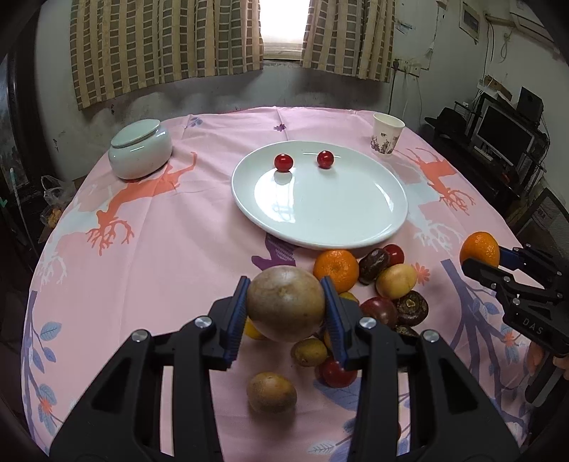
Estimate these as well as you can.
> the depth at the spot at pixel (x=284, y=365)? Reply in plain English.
Close to 0.168 m.
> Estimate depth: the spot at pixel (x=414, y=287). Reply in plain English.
It's roughly 0.223 m from the lens.
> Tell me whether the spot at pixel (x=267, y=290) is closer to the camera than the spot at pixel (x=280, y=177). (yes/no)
yes
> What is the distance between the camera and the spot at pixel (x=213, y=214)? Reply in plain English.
The spot at pixel (x=213, y=214) sits about 0.288 m away.
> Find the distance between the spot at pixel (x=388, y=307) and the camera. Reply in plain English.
Roughly 0.174 m.
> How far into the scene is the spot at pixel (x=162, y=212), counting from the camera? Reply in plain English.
0.283 m, roughly.
